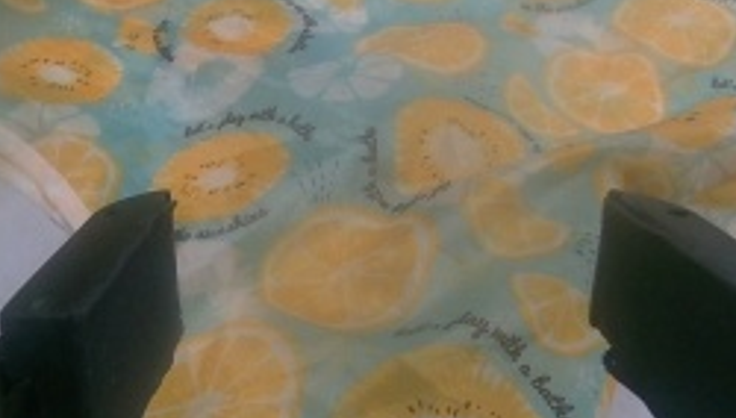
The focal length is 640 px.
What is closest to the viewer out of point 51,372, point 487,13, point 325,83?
point 51,372

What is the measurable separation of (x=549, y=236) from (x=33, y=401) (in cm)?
14.6

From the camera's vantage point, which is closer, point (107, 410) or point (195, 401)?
point (107, 410)

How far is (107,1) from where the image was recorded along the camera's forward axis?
26.8cm

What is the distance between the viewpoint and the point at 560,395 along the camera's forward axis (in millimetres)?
159

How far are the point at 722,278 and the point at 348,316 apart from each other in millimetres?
101

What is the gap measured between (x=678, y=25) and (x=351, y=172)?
0.177 meters

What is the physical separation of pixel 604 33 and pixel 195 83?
0.171 metres

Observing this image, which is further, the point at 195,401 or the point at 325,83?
the point at 325,83

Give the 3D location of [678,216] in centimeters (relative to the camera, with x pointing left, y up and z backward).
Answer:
(-4.4, -0.1, -9.4)

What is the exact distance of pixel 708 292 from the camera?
78mm

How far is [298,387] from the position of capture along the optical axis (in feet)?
0.490

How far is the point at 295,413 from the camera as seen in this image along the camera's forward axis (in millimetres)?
145

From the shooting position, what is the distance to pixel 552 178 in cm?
19.2

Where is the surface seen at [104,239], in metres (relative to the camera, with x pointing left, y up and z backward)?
(0.035, -0.004, -0.082)

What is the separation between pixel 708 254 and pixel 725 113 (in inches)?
6.17

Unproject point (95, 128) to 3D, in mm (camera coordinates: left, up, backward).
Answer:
(96, 29, -219)

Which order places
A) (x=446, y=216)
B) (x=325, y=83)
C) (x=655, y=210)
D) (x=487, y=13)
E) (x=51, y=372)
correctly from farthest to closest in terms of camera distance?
1. (x=487, y=13)
2. (x=325, y=83)
3. (x=446, y=216)
4. (x=655, y=210)
5. (x=51, y=372)

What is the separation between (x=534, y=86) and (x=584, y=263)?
0.298ft

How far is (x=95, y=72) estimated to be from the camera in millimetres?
240

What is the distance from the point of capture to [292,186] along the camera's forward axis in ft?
0.635

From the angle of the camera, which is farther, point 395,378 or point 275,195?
point 275,195

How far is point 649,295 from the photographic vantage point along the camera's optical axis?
0.089 m
